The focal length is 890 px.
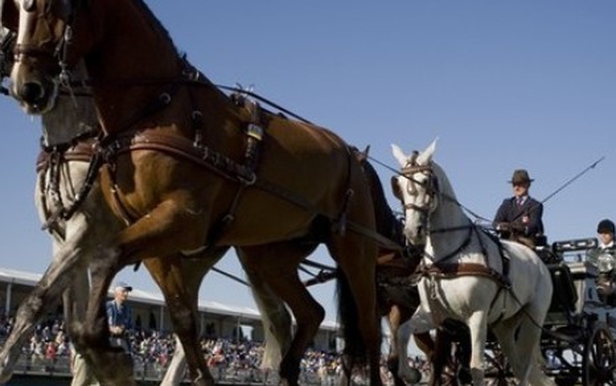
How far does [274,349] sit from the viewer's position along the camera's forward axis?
8835 mm

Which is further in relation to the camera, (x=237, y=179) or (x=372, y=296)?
(x=372, y=296)

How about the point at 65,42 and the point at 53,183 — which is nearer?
the point at 65,42

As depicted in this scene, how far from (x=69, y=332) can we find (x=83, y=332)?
77 cm

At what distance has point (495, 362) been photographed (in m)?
12.3

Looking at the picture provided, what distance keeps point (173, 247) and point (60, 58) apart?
1.40 m

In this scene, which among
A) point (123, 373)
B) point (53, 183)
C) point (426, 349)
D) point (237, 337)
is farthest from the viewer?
point (237, 337)

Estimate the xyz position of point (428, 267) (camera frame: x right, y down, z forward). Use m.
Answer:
(1.29, 0.80, 9.50)

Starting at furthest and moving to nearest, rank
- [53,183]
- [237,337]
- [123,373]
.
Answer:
[237,337]
[53,183]
[123,373]

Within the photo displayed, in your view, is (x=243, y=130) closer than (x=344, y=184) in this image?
Yes

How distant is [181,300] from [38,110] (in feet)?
6.57

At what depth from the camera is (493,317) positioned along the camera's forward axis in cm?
982

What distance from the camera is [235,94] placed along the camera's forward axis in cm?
686

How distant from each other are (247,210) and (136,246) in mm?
1203

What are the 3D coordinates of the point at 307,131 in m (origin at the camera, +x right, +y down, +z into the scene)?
(-0.01, -0.50, 7.25)

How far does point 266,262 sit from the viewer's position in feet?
25.7

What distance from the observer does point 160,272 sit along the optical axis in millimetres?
6838

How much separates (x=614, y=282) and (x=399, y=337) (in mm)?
4107

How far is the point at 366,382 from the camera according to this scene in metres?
8.95

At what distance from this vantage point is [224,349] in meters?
33.2

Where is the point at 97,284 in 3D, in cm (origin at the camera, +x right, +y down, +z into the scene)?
(-128, 56, 539)

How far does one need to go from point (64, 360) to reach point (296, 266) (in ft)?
60.1

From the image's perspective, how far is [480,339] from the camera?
9195 millimetres
